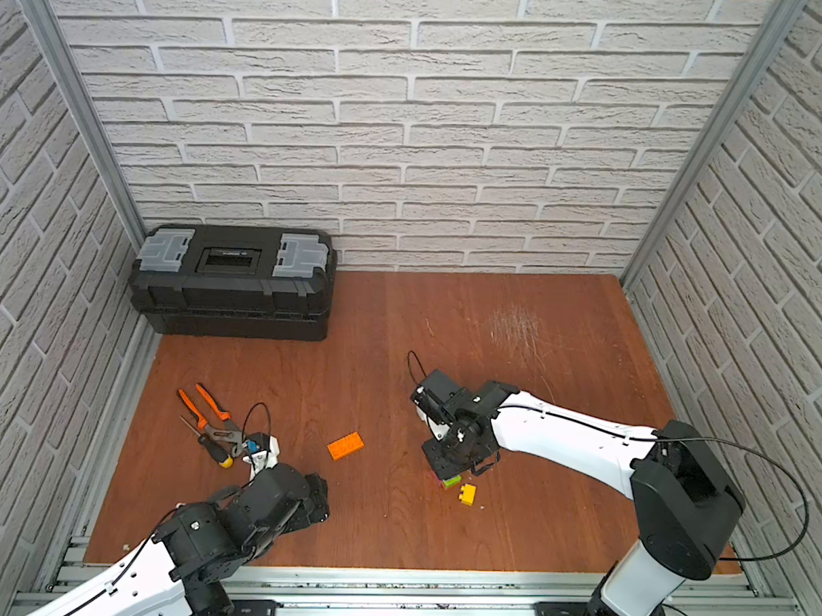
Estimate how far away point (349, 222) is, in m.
1.14
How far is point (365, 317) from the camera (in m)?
1.16
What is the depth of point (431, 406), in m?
0.72
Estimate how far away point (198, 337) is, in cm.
111.6
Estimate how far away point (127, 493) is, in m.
0.90
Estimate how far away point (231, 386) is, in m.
1.04
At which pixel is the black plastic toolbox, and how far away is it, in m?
(237, 281), 0.984 m
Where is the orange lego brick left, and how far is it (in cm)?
(351, 442), 94.7 cm
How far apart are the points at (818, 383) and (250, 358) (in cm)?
99.6
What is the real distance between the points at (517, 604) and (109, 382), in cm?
90.6
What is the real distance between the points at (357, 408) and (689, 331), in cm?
71.7
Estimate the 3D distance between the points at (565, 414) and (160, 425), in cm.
76.7
